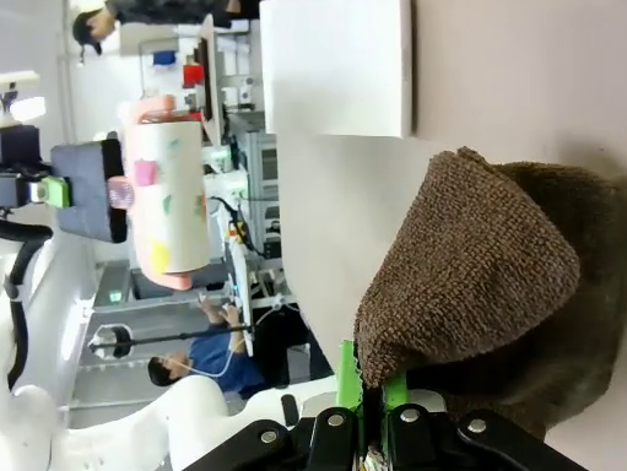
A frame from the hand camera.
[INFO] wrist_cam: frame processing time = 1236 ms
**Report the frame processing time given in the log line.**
The frame processing time is 1236 ms.

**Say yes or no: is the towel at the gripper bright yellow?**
No, it is brown.

**Point [49, 264] and the cloth located at [486, 261]: which of them is farther from the lens?**
Point [49, 264]

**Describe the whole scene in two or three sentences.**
A gripper with bright green parts holds a brown, textured towel over a pale surface, next to a flat white object. Behind it is a busy indoor workspace with white robot arm parts, equipment and a pink object with a white cylinder. People are also in the background, and the view appears turned on its side.

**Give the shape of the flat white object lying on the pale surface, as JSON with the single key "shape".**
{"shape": "rectangular"}

